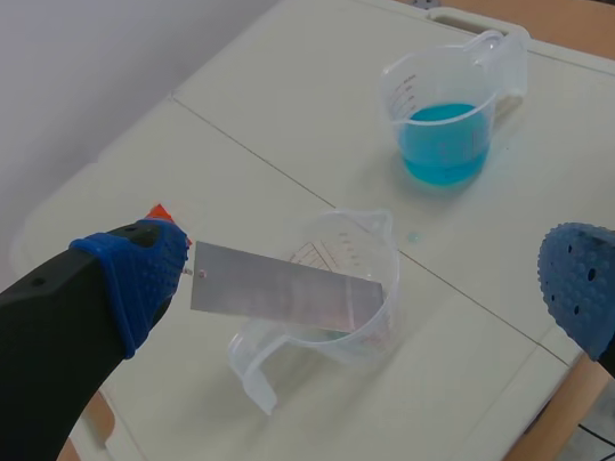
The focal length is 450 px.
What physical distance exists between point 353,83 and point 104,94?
41.0 centimetres

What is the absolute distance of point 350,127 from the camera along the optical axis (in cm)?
45.8

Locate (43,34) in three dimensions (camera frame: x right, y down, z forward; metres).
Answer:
(-0.348, -0.259, 0.595)

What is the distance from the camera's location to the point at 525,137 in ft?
1.259

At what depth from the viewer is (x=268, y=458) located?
0.312 meters

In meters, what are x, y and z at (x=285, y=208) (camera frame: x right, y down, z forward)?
(-0.020, -0.021, 0.428)

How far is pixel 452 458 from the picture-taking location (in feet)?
0.912

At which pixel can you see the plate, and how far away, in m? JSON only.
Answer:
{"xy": [284, 288], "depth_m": 0.301}

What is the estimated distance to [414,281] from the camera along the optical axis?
0.347 meters

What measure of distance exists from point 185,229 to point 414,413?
279mm

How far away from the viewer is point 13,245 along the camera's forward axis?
524 millimetres

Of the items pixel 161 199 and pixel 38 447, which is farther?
pixel 161 199

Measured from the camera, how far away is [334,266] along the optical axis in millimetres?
342

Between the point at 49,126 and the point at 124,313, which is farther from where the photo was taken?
the point at 49,126

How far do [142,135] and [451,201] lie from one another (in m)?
0.391

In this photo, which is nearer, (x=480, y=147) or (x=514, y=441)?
(x=514, y=441)

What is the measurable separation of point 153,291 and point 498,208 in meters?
0.319

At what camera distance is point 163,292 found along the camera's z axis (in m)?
0.105
